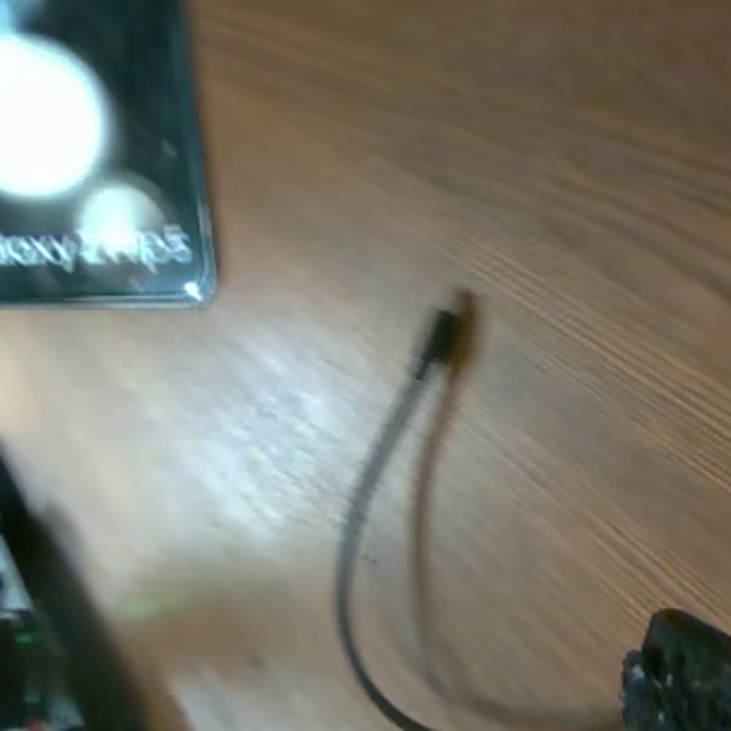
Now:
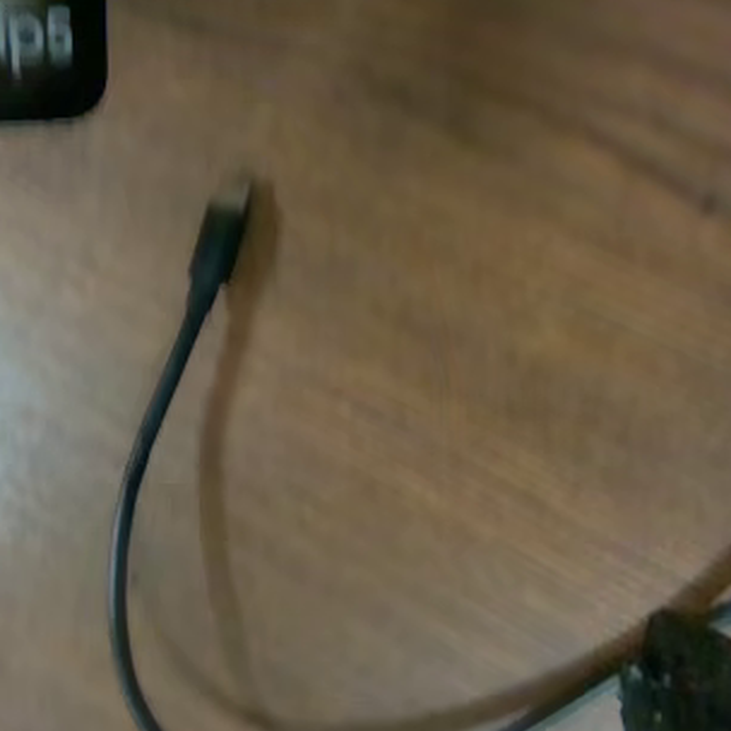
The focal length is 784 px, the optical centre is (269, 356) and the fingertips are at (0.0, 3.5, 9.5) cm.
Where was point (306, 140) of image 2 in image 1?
[505, 268]
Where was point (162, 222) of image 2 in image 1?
[414, 319]
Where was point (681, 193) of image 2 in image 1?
out of view
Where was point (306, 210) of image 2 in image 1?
[502, 318]
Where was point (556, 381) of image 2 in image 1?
[660, 466]
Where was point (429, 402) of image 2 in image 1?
[566, 469]
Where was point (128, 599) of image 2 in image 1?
[360, 573]
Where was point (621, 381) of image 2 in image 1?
[710, 474]
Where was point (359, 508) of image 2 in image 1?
[512, 541]
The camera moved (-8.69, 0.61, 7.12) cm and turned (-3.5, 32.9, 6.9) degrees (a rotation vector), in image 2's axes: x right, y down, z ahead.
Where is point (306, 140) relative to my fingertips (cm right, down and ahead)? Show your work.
In image 1: (505, 268)
Lens distortion: small
Without the rotation = (505, 268) rotated by (3.5, -32.9, -6.9) degrees = (27, 218)
Parallax in x = 27 - 306 = -279 px
Pixels from centre = 27 - 269 = -242 px
Depth = (focal length * move right - pixels from centre * move ahead) / parallax = (784 * (-8.69) - (-242) * 7.12) / (-279) = (-6812.96 - (-1723.04)) / (-279) = -5089.92 / (-279) = 18.2 cm
Right of the camera = (x - centre x) * depth / focal length = (306 - 269) * 18.2 / 784 = 0.9 cm
Down from the camera = (y - centre y) * depth / focal length = (140 - 356) * 18.2 / 784 = -5.0 cm
From the fingertips = (right, down, depth) - fingertips = (0.9, -5.0, 18.2) - (0.0, 3.5, 9.5) = (0.9, -8.5, 8.7) cm
Between the fingers? no
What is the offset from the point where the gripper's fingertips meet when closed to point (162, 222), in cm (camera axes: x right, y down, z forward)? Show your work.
In image 1: (414, 319)
Lens distortion: small
Without the rotation = (414, 319) rotated by (3.5, -32.9, -6.9) degrees = (-63, 276)
Parallax in x = -63 - 162 = -225 px
Pixels from centre = -63 - 269 = -332 px
Depth = (focal length * move right - pixels from centre * move ahead) / parallax = (784 * (-8.69) - (-332) * 7.12) / (-225) = (-6812.96 - (-2363.84)) / (-225) = -4449.12 / (-225) = 19.8 cm
Right of the camera = (x - centre x) * depth / focal length = (162 - 269) * 19.8 / 784 = -2.7 cm
Down from the camera = (y - centre y) * depth / focal length = (222 - 356) * 19.8 / 784 = -3.4 cm
From the fingertips = (right, down, depth) - fingertips = (-2.7, -3.4, 19.8) - (0.0, 3.5, 9.5) = (-2.7, -6.9, 10.3) cm
Between the fingers? no
